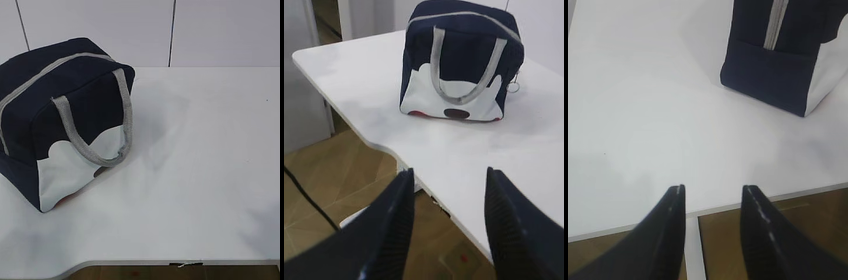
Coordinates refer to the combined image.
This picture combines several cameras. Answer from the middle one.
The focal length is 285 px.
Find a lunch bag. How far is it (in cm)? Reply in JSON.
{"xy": [459, 58], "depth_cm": 51.5}
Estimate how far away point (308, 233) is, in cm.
120.0
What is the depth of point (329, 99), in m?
0.633
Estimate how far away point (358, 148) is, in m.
1.591
